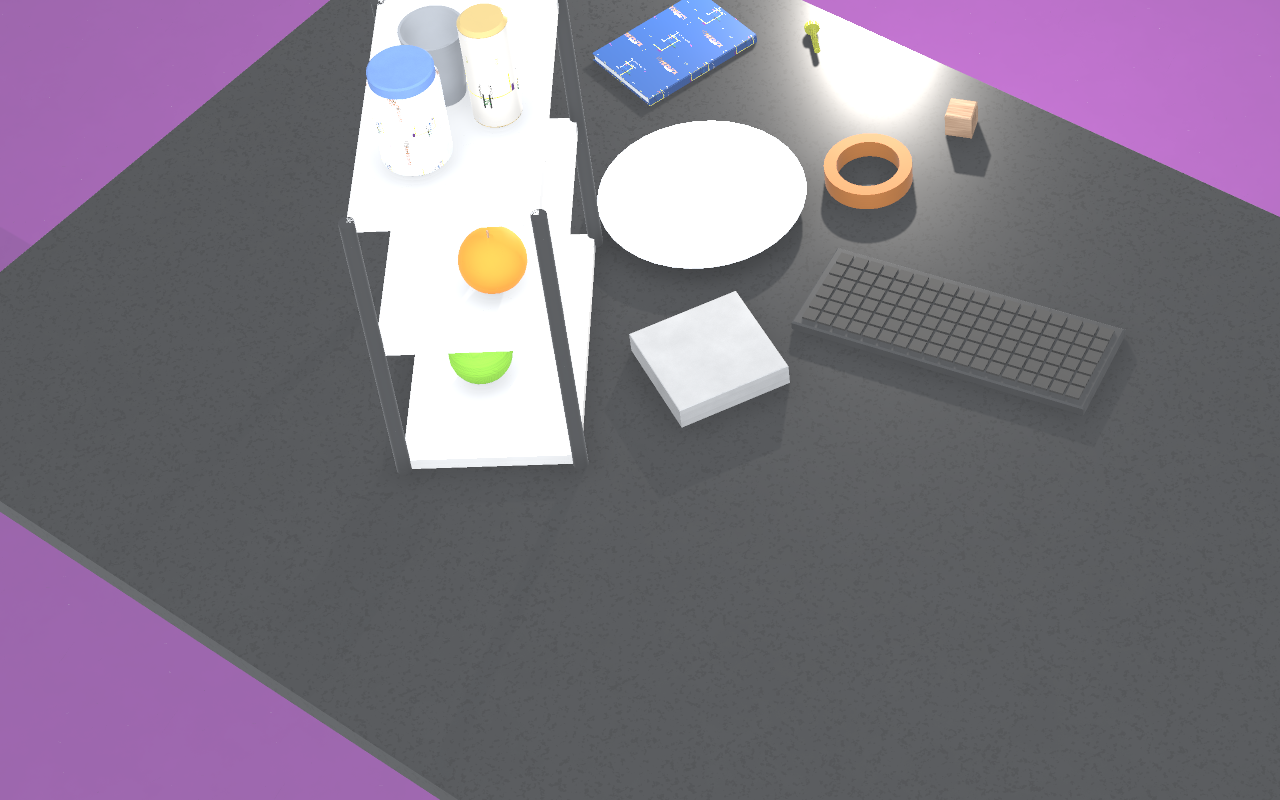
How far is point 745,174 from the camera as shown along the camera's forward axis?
3735 millimetres

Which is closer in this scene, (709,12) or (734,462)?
(734,462)

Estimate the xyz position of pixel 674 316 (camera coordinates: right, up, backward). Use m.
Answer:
(0.040, 0.096, -3.554)

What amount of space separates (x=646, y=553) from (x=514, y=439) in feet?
0.727

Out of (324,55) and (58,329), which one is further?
(324,55)

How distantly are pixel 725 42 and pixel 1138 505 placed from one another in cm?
89.6

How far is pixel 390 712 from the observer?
10.673 ft

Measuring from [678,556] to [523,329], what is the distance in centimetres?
30.0

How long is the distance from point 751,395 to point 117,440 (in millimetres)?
733

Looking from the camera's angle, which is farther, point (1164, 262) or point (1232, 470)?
point (1164, 262)

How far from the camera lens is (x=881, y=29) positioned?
4.824 metres

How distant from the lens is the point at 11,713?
4.092m

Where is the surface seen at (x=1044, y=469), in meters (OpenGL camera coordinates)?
(0.445, -0.076, -3.388)

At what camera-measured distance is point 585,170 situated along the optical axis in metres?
3.587

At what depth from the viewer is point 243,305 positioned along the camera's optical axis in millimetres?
3675

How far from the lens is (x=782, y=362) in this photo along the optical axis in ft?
11.452

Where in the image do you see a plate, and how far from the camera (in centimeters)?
(701, 194), 371.9 centimeters

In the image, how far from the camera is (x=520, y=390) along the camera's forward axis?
11.550 ft
